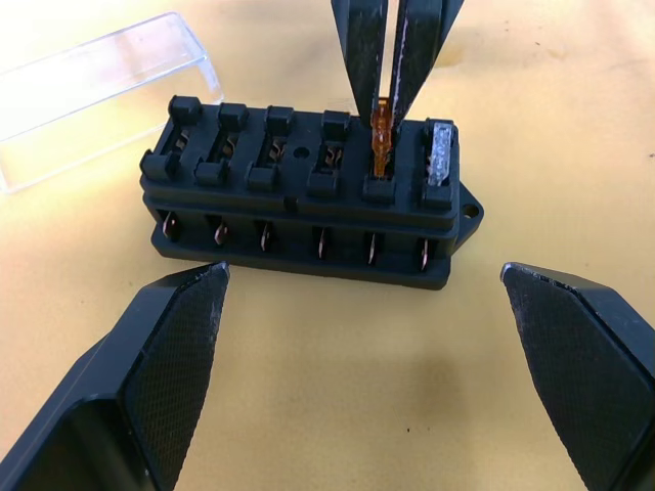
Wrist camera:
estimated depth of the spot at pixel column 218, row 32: 8in
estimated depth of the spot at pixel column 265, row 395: 4in
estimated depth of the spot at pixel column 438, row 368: 4in
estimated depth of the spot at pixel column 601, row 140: 6in
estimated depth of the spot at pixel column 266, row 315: 5in
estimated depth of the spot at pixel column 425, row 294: 5in
